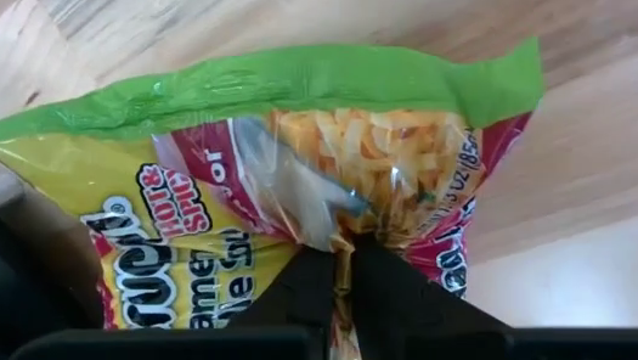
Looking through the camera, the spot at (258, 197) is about 91 mm away.
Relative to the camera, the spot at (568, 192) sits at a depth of 99 mm.
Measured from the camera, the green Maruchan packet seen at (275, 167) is 88 mm away.
